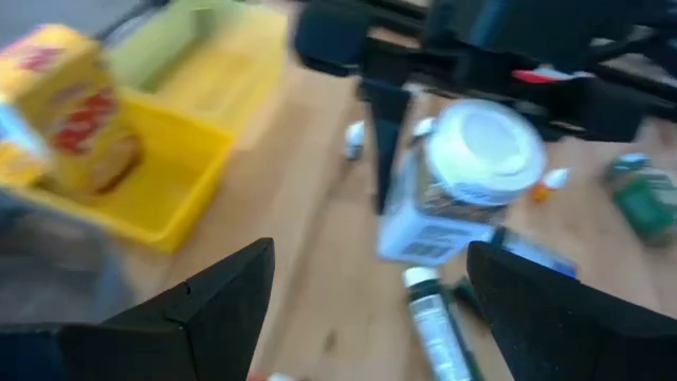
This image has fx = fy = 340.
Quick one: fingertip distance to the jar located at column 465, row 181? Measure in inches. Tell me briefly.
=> 1.8 in from the fingertips.
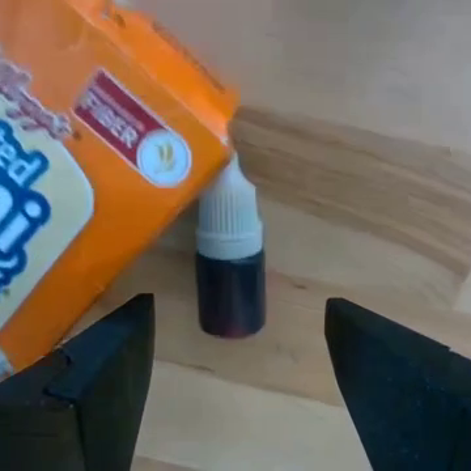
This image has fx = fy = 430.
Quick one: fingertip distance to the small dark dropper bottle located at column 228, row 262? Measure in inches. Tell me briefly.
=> 0.6 in from the fingertips.
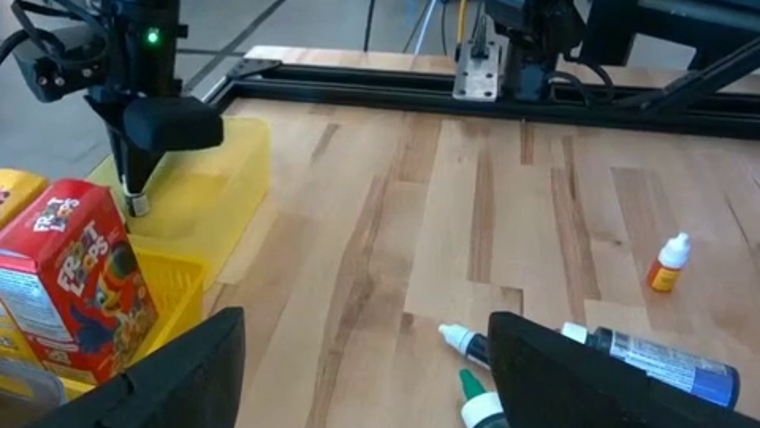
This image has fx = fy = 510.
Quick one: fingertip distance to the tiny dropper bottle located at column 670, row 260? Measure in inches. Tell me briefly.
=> 14.1 in from the fingertips.
